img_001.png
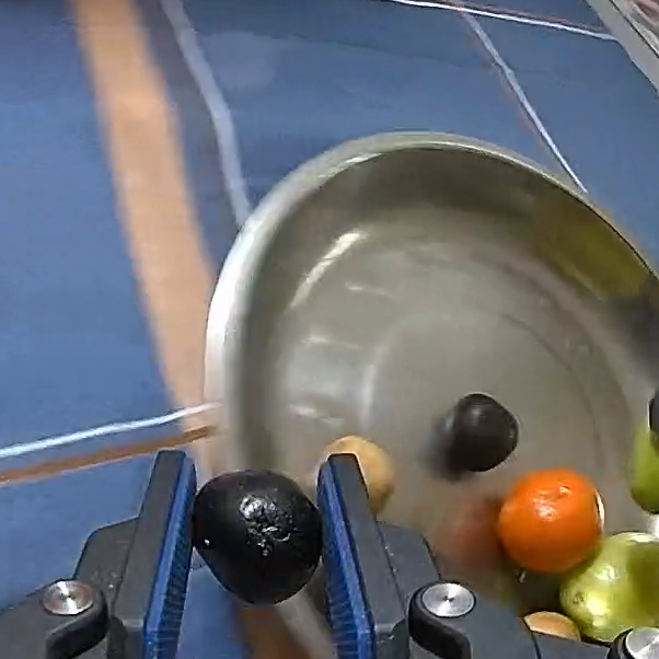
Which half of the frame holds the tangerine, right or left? Right
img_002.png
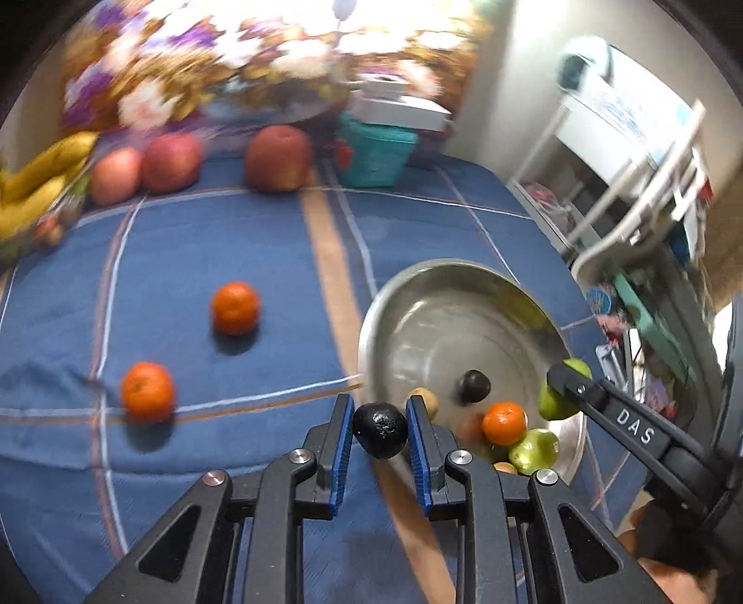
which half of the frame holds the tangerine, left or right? Right
